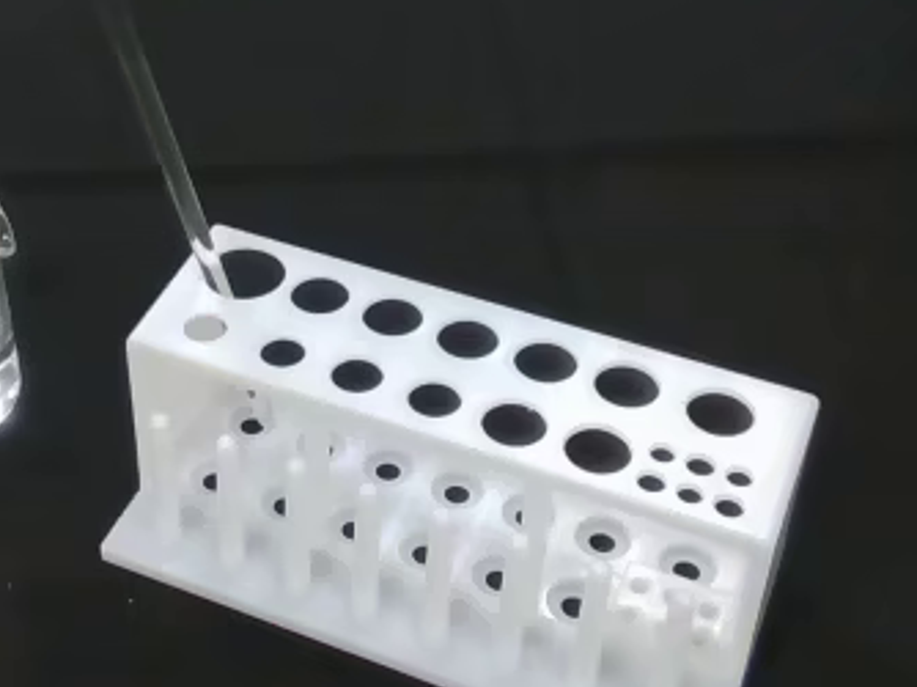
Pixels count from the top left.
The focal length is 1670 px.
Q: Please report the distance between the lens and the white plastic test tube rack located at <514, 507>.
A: I'd say 563 millimetres.
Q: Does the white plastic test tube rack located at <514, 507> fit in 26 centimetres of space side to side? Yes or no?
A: yes
